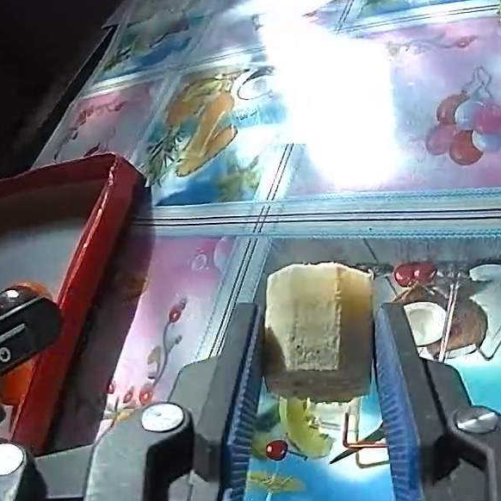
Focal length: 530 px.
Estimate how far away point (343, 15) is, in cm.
35.6
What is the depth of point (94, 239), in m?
0.276
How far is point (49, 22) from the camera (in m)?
1.659
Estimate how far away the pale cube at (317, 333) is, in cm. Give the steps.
Real span: about 3.5 cm
Endpoints: (315, 402), (321, 262)
Span in pixels = sqrt((321 - 315)^2 + (402 - 262)^2) = 140 px
Depth = focal length * real span / span in pixels = 530 * 3.5 / 140 = 13.2 cm
